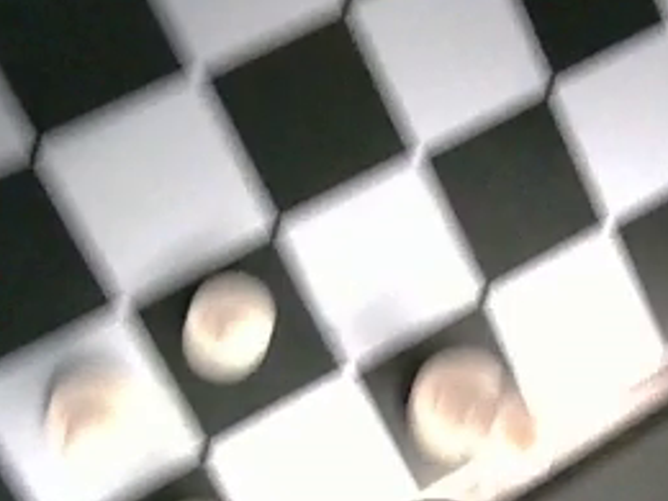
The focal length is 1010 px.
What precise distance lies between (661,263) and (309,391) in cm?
8.1

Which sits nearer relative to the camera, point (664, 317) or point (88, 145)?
point (88, 145)

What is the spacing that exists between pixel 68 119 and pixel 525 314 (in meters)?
0.096

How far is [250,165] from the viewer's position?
0.192 metres

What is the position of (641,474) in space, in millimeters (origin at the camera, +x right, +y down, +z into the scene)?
(73, 53, 230)

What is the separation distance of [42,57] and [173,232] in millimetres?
37

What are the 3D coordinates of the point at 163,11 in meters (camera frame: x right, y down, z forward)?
(-0.030, -0.043, 0.187)

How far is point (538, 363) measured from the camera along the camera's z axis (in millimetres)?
207

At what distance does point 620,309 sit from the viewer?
0.691ft

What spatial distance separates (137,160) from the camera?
7.39 inches

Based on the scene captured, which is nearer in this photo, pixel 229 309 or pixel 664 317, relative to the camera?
pixel 229 309

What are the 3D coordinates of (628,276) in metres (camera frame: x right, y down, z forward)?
(0.063, 0.005, 0.211)

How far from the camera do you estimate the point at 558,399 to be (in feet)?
0.685

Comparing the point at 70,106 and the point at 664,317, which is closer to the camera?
the point at 70,106

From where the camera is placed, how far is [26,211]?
18.4 centimetres

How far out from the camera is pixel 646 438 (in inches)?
8.52

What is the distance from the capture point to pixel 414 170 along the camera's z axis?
0.199m

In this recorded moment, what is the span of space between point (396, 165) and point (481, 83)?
0.024 meters

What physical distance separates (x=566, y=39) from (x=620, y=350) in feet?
0.217

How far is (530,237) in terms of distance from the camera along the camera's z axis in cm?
20.5
